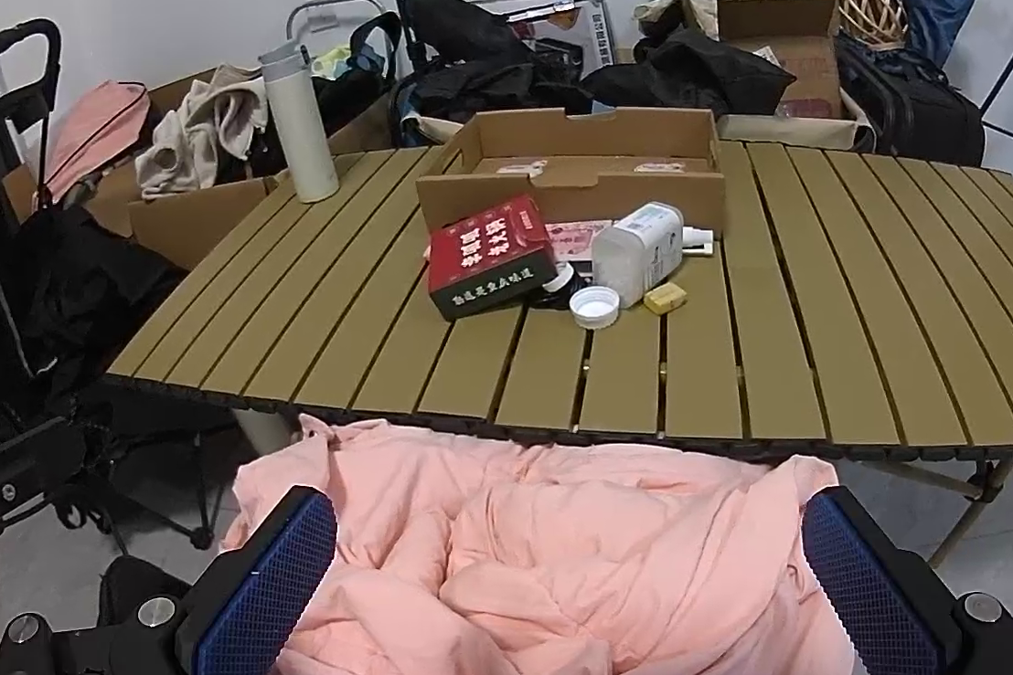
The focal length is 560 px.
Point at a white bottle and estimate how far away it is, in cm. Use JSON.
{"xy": [633, 253], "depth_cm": 43.4}
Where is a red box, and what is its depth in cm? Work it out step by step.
Location: (490, 257)
Edges: (428, 284), (547, 234)
Apparent span = sqrt((547 - 428)**2 + (284 - 234)**2) = 129 px
Physical span ~ 10.8 cm
Depth = focal length * physical span / apparent span = 560 * 10.8 / 129 = 46.9 cm
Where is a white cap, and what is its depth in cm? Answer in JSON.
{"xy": [597, 306], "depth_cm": 45.3}
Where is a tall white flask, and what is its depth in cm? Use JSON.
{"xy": [282, 67], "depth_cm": 57.7}
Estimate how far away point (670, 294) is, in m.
0.462
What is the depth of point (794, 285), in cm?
47.6
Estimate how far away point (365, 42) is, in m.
0.954
